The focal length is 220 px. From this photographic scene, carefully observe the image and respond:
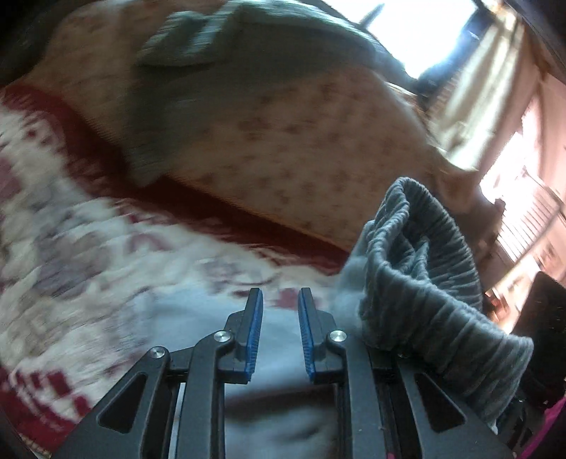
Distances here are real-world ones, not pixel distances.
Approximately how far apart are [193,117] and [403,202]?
1.225 ft

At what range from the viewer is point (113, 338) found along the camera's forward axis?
0.153m

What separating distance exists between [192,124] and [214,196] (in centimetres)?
15.2

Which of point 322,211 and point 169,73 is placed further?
point 322,211

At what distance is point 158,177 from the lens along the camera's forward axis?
1.134 feet

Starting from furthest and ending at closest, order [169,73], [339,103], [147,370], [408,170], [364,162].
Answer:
1. [408,170]
2. [364,162]
3. [339,103]
4. [169,73]
5. [147,370]

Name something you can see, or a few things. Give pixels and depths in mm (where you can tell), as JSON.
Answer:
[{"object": "waistband", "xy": [417, 268]}, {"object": "red-and-white patterned blanket", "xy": [71, 226]}, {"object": "beige floral cover", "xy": [301, 141], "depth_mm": 465}]

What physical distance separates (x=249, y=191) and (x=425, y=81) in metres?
1.110

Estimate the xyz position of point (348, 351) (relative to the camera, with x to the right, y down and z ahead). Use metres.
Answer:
(0.024, 0.040, 0.068)

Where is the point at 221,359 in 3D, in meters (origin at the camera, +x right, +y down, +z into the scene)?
(-0.022, 0.044, 0.069)

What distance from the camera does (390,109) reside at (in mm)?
512

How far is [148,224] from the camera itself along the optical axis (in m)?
0.298

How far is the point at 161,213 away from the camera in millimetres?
335

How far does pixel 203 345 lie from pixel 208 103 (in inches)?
15.39

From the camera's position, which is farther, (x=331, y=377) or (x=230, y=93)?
(x=230, y=93)

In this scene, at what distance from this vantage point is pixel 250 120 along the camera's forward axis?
0.409 m

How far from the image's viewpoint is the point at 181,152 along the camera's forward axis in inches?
14.16

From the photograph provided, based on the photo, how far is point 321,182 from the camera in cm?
51.6
